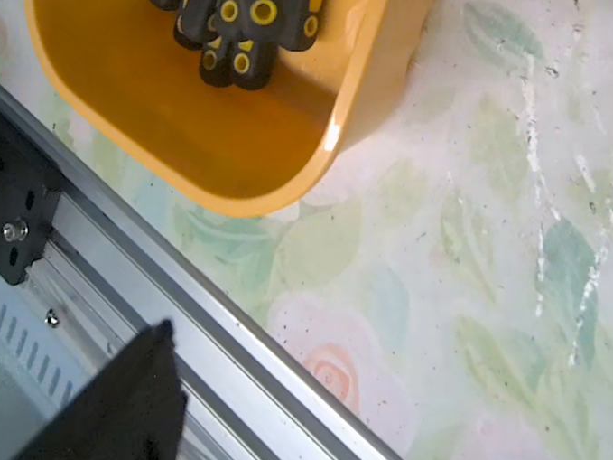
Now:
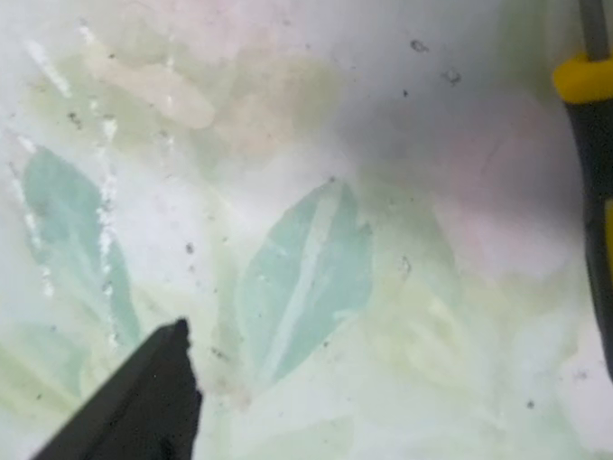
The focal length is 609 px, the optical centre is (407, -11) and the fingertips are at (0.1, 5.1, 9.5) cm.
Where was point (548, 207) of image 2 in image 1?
out of view
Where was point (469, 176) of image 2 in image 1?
out of view
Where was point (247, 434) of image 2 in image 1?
out of view
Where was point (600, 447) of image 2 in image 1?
out of view
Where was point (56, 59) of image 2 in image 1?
[592, 168]
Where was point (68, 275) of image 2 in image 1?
[555, 304]
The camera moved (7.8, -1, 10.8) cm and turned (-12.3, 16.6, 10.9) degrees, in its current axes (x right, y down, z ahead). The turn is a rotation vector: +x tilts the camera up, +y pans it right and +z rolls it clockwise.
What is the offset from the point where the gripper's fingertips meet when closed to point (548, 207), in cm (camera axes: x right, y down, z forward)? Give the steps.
Same point in image 1: out of view, so can't triangulate
Depth by eye: about 12.1 cm
Right of the camera: about 2.8 cm
Down from the camera: about 4.0 cm
From the fingertips = (right, down, depth) - fingertips = (2.8, 4.0, 12.1) - (0.1, 5.1, 9.5) = (2.7, -1.1, 2.6) cm
Between the fingers? no
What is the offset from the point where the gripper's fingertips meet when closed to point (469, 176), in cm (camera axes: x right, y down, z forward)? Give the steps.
Same point in image 1: out of view, so can't triangulate
Depth by eye: about 12.1 cm
Right of the camera: about 1.2 cm
Down from the camera: about 3.5 cm
From the fingertips = (right, down, depth) - fingertips = (1.2, 3.5, 12.1) - (0.1, 5.1, 9.5) = (1.1, -1.6, 2.6) cm
Between the fingers? no
